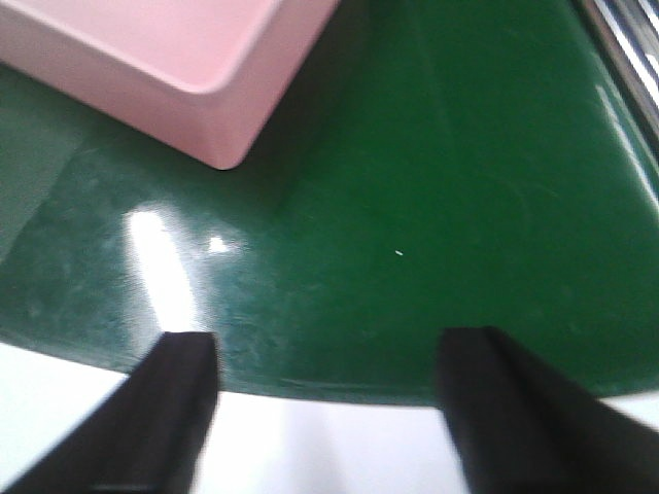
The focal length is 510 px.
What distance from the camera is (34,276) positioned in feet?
0.94

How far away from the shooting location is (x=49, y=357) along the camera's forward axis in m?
0.27

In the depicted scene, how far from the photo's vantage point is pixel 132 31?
1.064 feet

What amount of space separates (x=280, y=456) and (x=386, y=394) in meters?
0.06

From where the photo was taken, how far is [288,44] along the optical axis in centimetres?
29.8

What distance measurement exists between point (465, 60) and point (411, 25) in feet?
0.15

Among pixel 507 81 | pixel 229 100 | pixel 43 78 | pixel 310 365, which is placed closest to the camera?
pixel 229 100

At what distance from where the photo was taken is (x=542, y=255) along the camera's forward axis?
1.021ft

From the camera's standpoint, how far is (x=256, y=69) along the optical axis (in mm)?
265

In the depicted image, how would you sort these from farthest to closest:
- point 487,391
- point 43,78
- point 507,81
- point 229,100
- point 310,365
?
point 507,81
point 43,78
point 310,365
point 229,100
point 487,391

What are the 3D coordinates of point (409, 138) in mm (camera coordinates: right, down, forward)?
(54, -60, 330)

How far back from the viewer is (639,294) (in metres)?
0.31

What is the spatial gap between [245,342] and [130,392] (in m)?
0.20

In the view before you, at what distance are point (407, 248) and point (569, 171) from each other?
0.406 ft

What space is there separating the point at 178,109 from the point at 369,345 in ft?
0.53

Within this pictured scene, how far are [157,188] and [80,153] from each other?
0.05m

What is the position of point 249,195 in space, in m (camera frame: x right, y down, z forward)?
(-0.047, -0.022, 0.310)

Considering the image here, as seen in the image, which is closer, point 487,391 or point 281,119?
point 487,391

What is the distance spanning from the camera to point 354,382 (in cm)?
27.9

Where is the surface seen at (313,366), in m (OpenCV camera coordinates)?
(-0.007, 0.075, 0.280)

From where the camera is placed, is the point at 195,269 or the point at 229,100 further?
the point at 195,269

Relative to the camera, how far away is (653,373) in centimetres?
29.4
